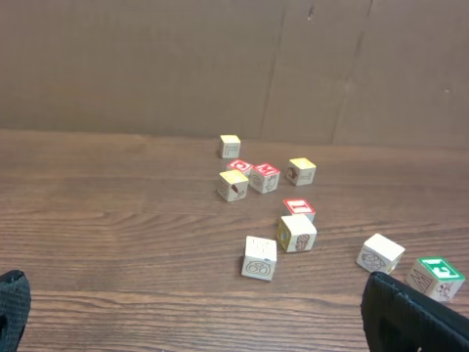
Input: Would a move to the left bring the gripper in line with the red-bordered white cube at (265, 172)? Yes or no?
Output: no
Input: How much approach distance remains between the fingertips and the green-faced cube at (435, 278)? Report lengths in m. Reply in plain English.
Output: For the fingertips to be even with the green-faced cube at (435, 278), the arm must advance 0.153 m.
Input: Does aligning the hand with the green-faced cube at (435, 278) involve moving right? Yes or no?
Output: yes
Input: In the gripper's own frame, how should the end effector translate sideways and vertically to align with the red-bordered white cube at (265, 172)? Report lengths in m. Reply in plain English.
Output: Aligning the claw with the red-bordered white cube at (265, 172) in the gripper's frame takes 0.104 m right and 0.119 m down.
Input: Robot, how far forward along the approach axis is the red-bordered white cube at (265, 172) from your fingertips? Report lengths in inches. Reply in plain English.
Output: The gripper's remaining advance to be level with the red-bordered white cube at (265, 172) is 13.1 in.
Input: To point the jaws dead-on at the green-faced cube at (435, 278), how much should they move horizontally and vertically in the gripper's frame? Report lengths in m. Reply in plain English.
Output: To line the gripper up with the green-faced cube at (435, 278) in its own frame, it should move 0.230 m right and 0.143 m down.
